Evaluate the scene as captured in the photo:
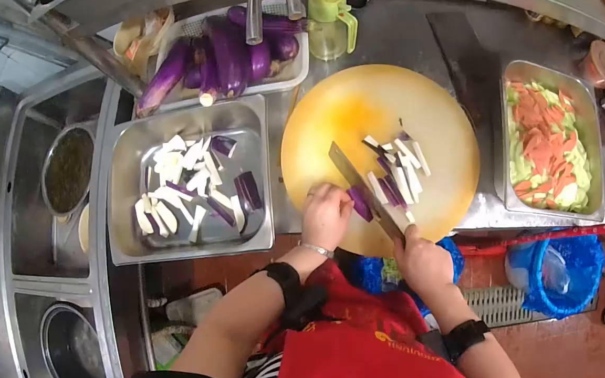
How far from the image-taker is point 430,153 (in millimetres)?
556

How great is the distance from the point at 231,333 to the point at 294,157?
0.34 metres

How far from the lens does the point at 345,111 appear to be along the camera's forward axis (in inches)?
23.17

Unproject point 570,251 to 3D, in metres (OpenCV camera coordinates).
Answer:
(1.155, 0.233, 1.030)

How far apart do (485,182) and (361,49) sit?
1.237 feet

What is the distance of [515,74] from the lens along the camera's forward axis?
0.57 metres

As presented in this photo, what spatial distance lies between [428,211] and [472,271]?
964mm

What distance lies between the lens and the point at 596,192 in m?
0.45

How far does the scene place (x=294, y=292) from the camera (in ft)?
1.40

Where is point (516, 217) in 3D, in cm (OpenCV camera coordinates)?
(44.2, 4.7, 56.5)

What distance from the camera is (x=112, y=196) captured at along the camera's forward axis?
0.53 meters

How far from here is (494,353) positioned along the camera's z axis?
1.041ft

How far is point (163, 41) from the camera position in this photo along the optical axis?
612 mm

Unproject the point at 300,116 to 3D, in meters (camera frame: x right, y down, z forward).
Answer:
(-0.007, -0.135, 0.597)

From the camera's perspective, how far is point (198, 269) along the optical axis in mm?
1463

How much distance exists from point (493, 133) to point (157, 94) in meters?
0.66
